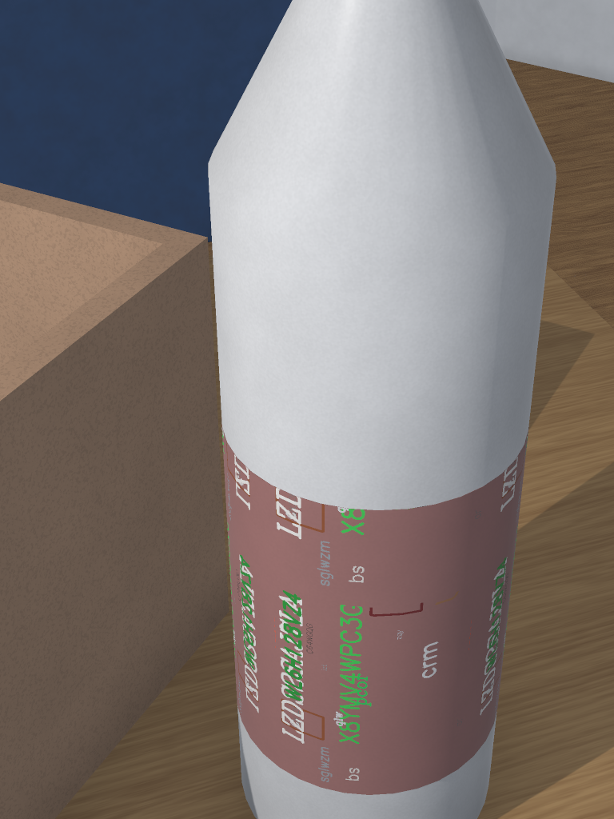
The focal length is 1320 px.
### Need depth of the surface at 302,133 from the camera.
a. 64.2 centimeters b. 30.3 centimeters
b

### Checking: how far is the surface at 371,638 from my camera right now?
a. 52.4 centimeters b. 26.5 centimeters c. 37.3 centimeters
c

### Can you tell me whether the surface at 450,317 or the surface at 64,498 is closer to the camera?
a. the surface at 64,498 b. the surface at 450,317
b

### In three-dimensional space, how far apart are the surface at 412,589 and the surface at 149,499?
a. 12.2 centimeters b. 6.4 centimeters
a

